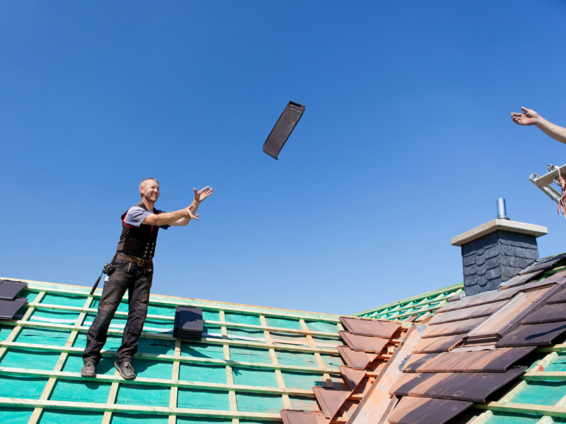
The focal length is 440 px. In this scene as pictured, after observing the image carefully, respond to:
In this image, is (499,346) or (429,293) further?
(429,293)

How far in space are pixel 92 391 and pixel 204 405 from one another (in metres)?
1.03

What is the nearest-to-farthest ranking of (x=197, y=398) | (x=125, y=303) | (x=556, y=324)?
(x=556, y=324)
(x=197, y=398)
(x=125, y=303)

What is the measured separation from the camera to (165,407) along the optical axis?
3988mm

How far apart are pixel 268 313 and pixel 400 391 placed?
2.28m

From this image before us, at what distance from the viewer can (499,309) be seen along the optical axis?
14.8ft

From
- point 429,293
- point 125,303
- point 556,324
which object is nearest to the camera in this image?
point 556,324

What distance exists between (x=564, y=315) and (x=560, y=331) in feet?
0.75

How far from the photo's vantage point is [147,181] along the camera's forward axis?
4.80 meters

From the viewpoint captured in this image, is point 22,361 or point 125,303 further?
point 125,303

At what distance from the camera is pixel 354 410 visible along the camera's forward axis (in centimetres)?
421

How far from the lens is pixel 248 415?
13.5ft

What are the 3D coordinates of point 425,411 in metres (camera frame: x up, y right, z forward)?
(-1.54, 1.10, 3.44)

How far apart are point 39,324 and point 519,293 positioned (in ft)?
16.5

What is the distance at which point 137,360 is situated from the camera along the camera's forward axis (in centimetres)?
451

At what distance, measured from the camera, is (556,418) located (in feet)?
8.99

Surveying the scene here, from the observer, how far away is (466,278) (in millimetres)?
6226

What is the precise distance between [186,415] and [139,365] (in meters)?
0.80

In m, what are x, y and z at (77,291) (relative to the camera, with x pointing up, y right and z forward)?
(-0.99, -2.55, 5.44)

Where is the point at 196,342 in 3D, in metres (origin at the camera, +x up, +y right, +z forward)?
(-1.49, -1.00, 5.05)

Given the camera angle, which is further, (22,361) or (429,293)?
(429,293)

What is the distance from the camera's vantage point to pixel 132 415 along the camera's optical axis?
387cm

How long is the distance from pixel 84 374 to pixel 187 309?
1560 mm
